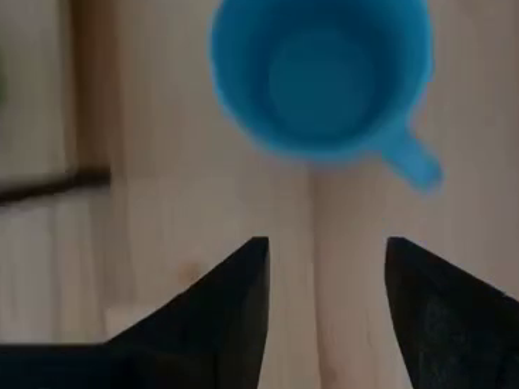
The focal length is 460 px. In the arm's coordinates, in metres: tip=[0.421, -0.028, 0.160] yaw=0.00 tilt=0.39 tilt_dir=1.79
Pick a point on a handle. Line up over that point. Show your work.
Handle: pixel (412, 161)
Going straight down, the gripper lands at: (337, 222)
Offset right in the image ≈ 0.031 m
Offset up in the image ≈ 0.030 m
Image right, in the arm's axes = (cos(yaw), sin(yaw)) = (cos(0.00), sin(0.00)) = (1.000, 0.000)
Image up, in the arm's axes = (-sin(yaw), cos(yaw)) = (0.000, 1.000)
Move = offset right · image right + offset up · image up = 0.031 · (1.000, 0.000) + 0.030 · (0.000, 1.000) = (0.031, 0.030) m
Target = tip + move = (0.421, -0.028) + (0.031, 0.030) = (0.452, 0.002) m
Length of the move = √(0.031² + 0.030²) = 0.043 m
Lined up already (within 0.02 m)? 0.043 ≥ 0.02, so no
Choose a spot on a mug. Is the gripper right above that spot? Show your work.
Mug: pixel (321, 38)
Going straight down, the gripper lands at: (337, 222)
Offset right in the image ≈ -0.008 m
Offset up in the image ≈ 0.106 m
Image right, in the arm's axes = (cos(yaw), sin(yaw)) = (cos(0.00), sin(0.00)) = (1.000, 0.000)
Image up, in the arm's axes = (-sin(yaw), cos(yaw)) = (0.000, 1.000)
Move = offset right · image right + offset up · image up = -0.008 · (1.000, 0.000) + 0.106 · (0.000, 1.000) = (-0.008, 0.106) m
Target = tip + move = (0.421, -0.028) + (-0.008, 0.106) = (0.413, 0.078) m
Length of the move = √((-0.008)² + 0.106²) = 0.106 m
Lined up (within 0.02 m)? 0.106 ≥ 0.02, so no
